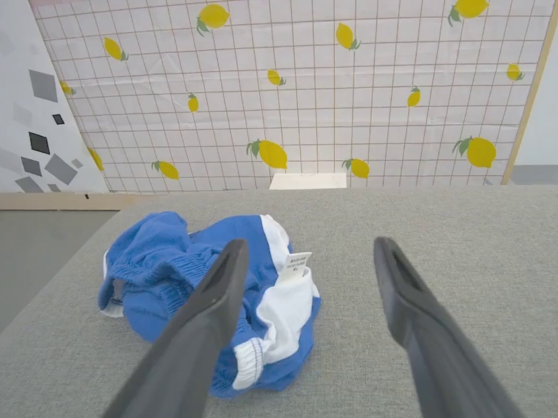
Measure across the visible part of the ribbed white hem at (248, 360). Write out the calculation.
Actual span ~ 2.8 cm
Edges: (247, 387), (249, 340)
Span in pixels = sqrt((249 - 247)**2 + (387 - 340)**2) = 47 px
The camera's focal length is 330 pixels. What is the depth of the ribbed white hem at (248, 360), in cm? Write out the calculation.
Depth = focal length * actual span / span in pixels = 330 * 2.8 / 47 = 19.7 cm
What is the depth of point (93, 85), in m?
0.881
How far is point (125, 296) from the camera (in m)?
0.238
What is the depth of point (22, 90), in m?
0.899
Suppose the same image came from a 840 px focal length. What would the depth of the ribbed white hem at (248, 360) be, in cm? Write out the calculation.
Depth = focal length * actual span / span in pixels = 840 * 2.8 / 47 = 50.0 cm
